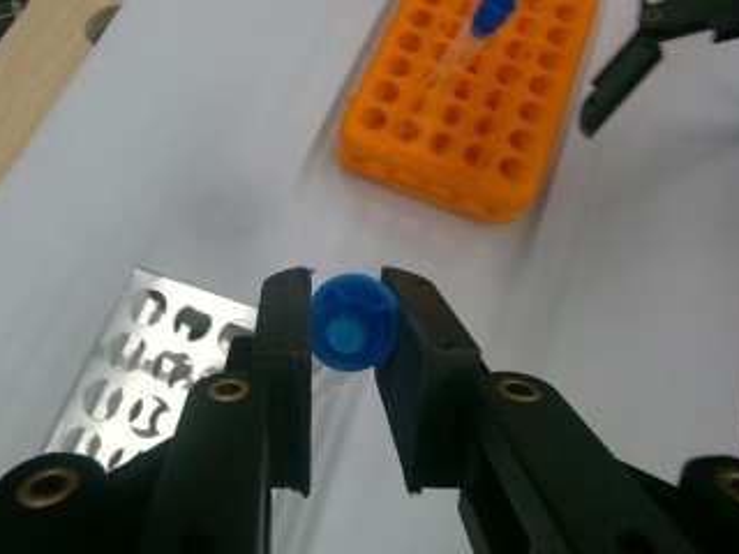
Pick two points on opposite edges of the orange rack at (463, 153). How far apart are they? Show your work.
Actual size ≈ 12.3 cm
Edge pixels: (374, 58), (561, 117)
Size in pixels = √((561 - 374)² + (117 - 58)²) = 196 px
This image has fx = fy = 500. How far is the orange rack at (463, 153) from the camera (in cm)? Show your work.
Distance = focal length · actual size / size in pixels = 500 · 12.3 / 196 = 31.4 cm
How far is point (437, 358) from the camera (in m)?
0.075
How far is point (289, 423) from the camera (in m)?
0.076
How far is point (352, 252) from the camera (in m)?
0.332
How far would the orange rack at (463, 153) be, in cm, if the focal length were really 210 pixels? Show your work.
Distance = focal length · actual size / size in pixels = 210 · 12.3 / 196 = 13.2 cm
